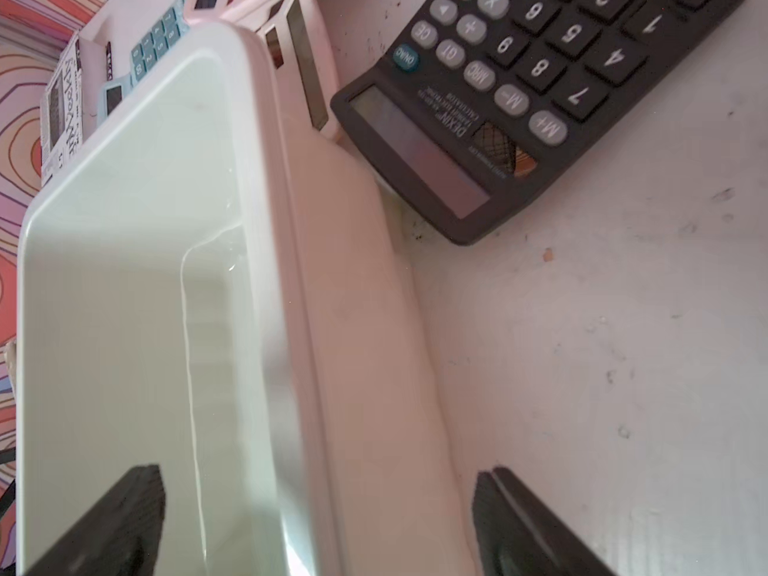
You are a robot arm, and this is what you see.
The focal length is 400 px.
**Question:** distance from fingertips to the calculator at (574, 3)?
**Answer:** 20.8 centimetres.

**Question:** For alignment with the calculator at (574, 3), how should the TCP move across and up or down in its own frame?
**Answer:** Right 10.8 centimetres, up 10.7 centimetres.

